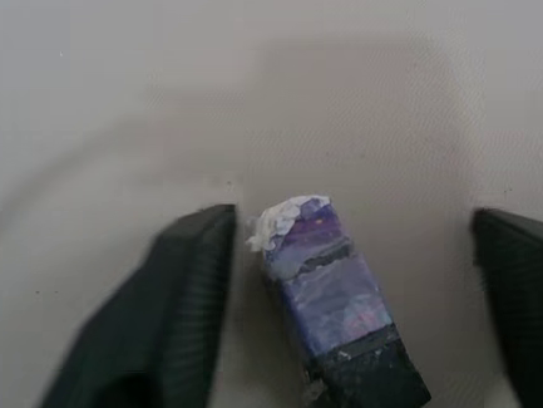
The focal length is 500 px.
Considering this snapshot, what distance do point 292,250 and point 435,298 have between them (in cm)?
3.1

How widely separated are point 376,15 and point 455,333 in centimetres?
8.1

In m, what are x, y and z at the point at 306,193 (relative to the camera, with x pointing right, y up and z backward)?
(0.008, 0.002, -0.109)

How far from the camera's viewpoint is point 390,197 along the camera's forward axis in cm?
10.6

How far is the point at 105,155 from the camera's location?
117mm

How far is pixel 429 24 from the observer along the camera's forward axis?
12.1 cm

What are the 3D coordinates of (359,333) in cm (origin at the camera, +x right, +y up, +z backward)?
(1.5, -2.2, -8.2)

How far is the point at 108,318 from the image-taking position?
0.230 feet

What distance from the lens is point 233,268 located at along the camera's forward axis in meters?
0.103

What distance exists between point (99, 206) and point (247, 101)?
1.62 inches

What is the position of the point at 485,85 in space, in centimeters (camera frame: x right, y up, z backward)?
(5.1, 2.8, -11.3)

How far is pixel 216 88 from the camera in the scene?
0.398 feet

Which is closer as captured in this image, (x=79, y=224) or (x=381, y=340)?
(x=381, y=340)

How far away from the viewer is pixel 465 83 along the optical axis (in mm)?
114

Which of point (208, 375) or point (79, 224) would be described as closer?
point (208, 375)

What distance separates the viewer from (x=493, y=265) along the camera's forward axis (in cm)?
8.8

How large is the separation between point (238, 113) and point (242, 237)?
3.1 cm

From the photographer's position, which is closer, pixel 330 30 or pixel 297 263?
pixel 297 263

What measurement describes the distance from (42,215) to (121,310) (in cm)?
5.2

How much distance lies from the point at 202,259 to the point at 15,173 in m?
0.062

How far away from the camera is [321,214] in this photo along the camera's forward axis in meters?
0.091
